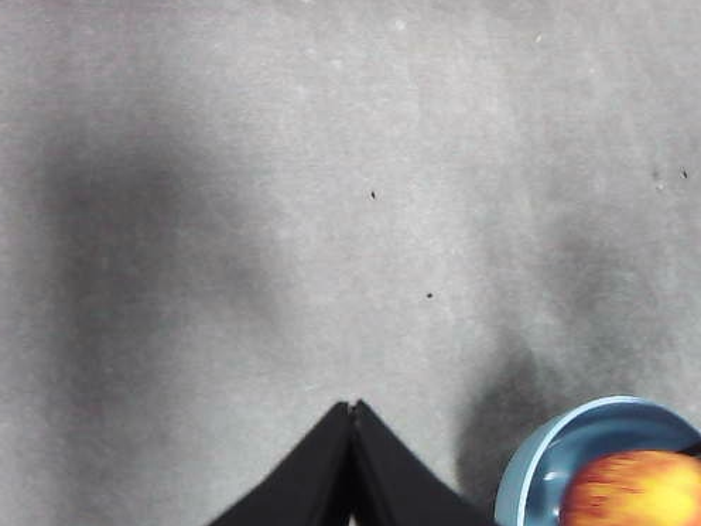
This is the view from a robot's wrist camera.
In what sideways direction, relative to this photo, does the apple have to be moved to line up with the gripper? Left.
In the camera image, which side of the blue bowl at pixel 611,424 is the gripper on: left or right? Left.
